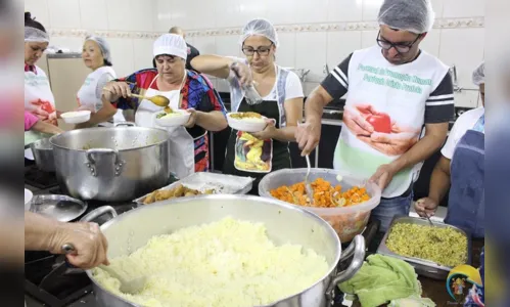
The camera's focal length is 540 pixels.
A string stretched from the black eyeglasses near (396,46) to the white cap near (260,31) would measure 0.7 m.
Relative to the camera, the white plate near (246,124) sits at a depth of 2.3 m.
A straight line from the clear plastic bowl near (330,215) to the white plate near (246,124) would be 0.7 m long.
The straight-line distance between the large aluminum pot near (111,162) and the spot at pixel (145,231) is 0.4 m.
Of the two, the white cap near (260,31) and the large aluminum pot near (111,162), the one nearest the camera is the large aluminum pot.
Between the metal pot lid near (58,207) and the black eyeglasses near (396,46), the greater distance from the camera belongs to the black eyeglasses.
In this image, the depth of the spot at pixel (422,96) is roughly 2.2 m.
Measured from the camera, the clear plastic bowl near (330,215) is 1.7 m away.
